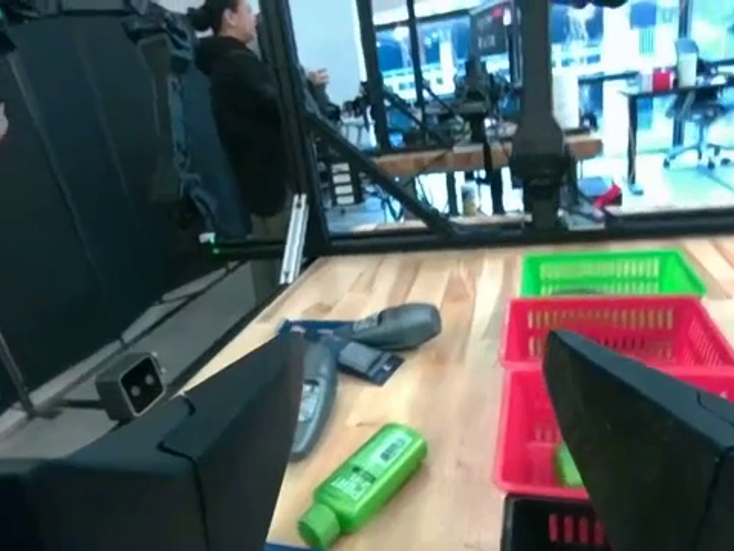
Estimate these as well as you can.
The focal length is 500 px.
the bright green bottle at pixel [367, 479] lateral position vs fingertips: left: 2.3 cm
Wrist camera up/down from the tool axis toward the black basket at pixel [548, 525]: down
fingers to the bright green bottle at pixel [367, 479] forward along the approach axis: 15.0 cm
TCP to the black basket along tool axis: 8.7 cm
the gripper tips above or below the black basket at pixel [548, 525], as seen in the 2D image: above
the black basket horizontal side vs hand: right
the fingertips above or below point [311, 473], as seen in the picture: above
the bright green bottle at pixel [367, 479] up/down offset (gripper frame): down: 17.4 cm
